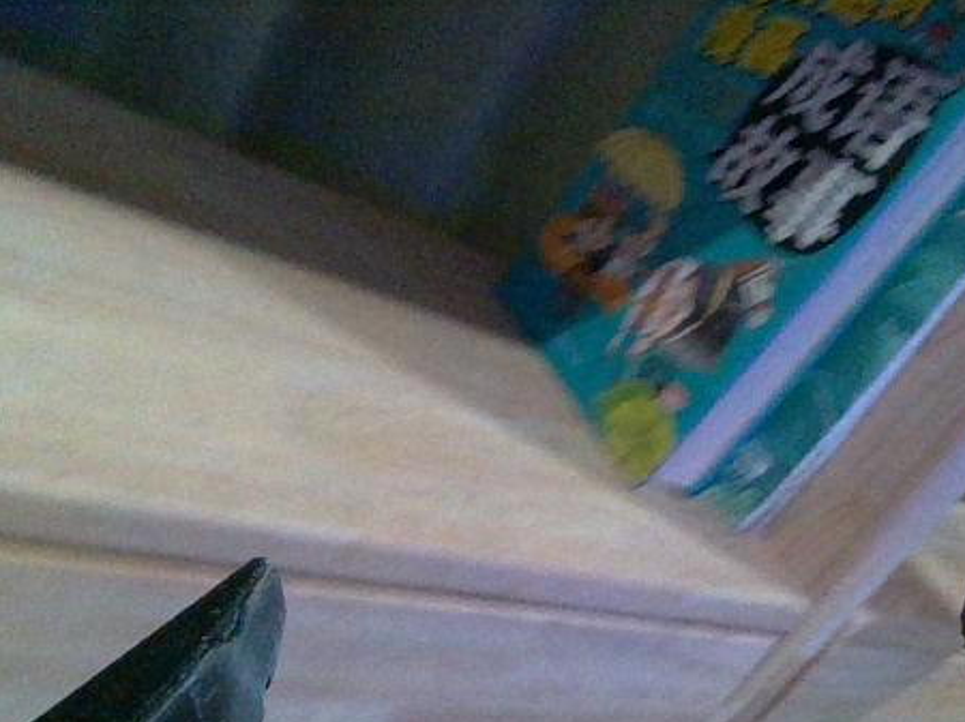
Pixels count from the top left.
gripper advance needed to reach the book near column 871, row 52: 25.4 cm
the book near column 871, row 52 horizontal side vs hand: right
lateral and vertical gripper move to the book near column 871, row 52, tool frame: 11.0 cm to the right, 3.1 cm up
